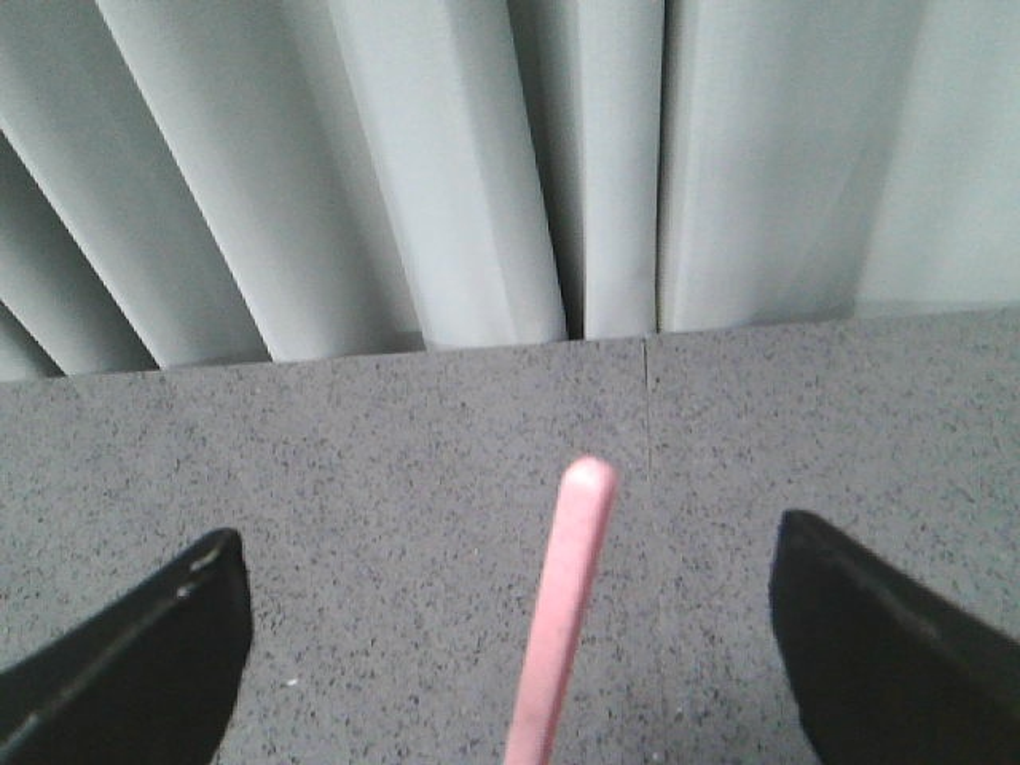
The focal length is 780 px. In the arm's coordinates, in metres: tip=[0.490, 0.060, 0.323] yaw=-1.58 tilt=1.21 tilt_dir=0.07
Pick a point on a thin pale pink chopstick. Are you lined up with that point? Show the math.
Thin pale pink chopstick: pixel (585, 486)
Going straight down, the gripper lands at: (536, 608)
Gap right in the picture: about 0.012 m
Gap up in the picture: about 0.006 m
Picture right, in the arm's axes = (cos(yaw), sin(yaw)) = (cos(-1.58), sin(-1.58)) = (-0.009, -1.000)
Picture up, in the arm's axes = (-sin(yaw), cos(yaw)) = (1.000, -0.009)
Move = gap right * picture right + gap up * picture up = 0.012 * (-0.009, -1.000) + 0.006 * (1.000, -0.009) = (0.006, -0.012) m
New position = tip + move = (0.490, 0.060) + (0.006, -0.012) = (0.496, 0.048) m
Length of the move = sqrt(0.006^2 + (-0.012)^2) = 0.013 m
Lined up (within 0.02 m)? 0.013 < 0.02, so yes
